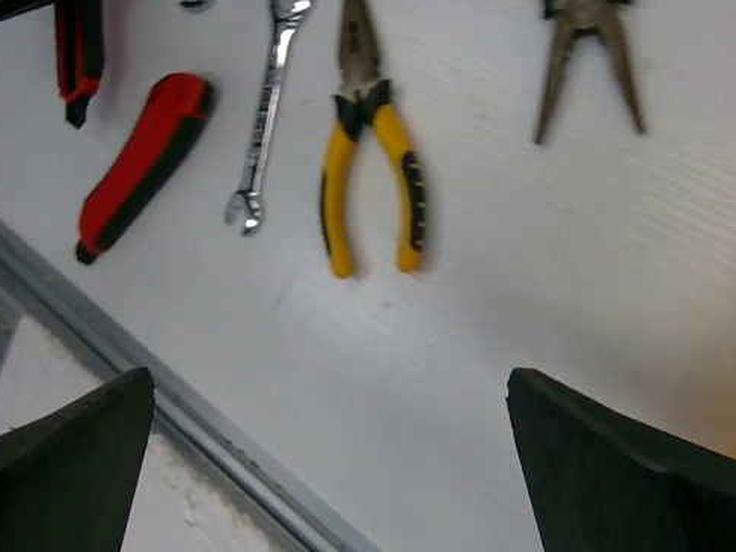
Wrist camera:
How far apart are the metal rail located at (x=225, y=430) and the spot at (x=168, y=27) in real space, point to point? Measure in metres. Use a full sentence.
The vector from the metal rail located at (x=225, y=430) to the spot at (x=168, y=27) has a length of 0.256 metres.
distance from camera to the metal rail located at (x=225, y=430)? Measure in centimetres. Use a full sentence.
The z-distance from the camera to the metal rail located at (x=225, y=430) is 35.3 centimetres.
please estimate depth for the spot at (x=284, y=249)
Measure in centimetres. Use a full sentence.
From the viewpoint of this photo, the spot at (x=284, y=249) is 33.6 centimetres away.
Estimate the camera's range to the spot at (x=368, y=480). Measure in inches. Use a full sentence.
Relative to the camera, the spot at (x=368, y=480) sits at a depth of 12.3 inches.
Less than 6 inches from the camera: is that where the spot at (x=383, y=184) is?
No.
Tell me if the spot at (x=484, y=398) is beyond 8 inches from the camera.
Yes.
